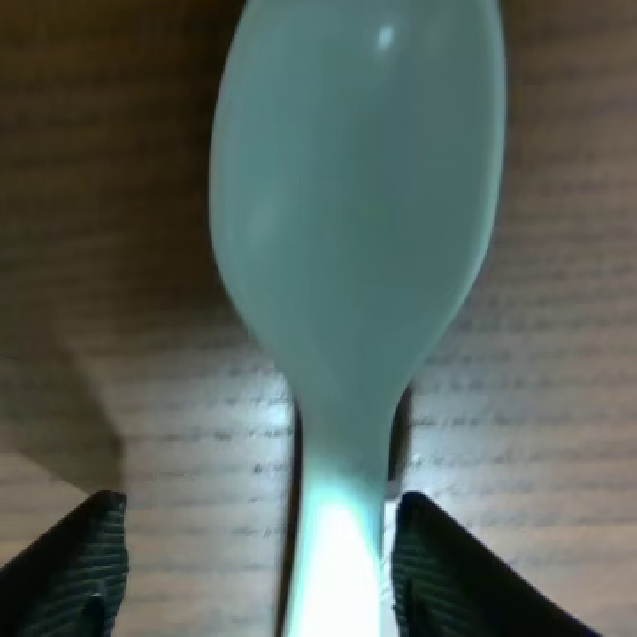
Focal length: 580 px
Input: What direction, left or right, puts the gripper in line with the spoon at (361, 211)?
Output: right
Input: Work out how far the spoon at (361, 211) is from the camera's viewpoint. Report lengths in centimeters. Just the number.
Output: 6.8
